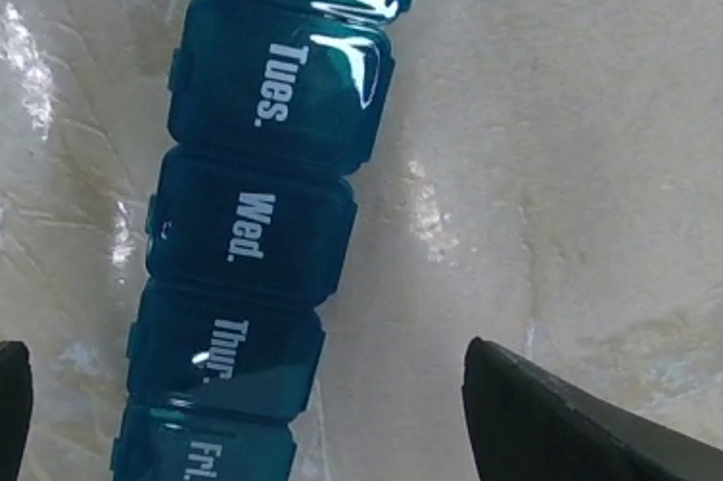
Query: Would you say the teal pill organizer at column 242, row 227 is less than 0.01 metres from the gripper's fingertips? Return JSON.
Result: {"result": false}
